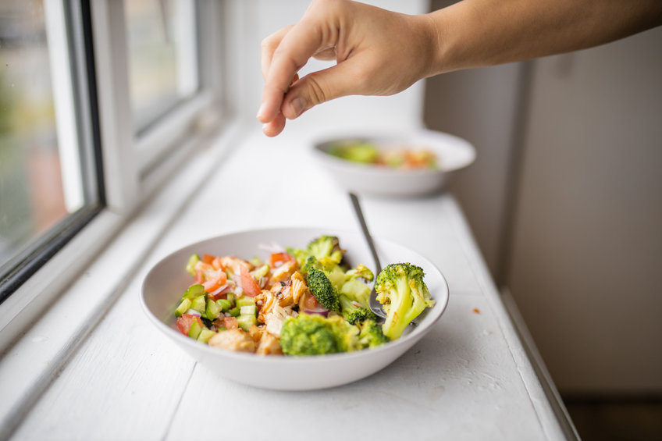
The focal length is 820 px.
Which is further into the scene, the white ceramic dish at 279,366 or the salad in bowl at 288,307?
A: the white ceramic dish
B: the salad in bowl
Answer: B: the salad in bowl
Along its longest axis, how long is the white ceramic dish at 279,366?
A: 127mm
B: 313mm
C: 199mm
D: 491mm
Answer: C: 199mm
Actual length of the broccoli floret at 318,335, please.
A: 31mm
B: 86mm
C: 52mm
Answer: C: 52mm
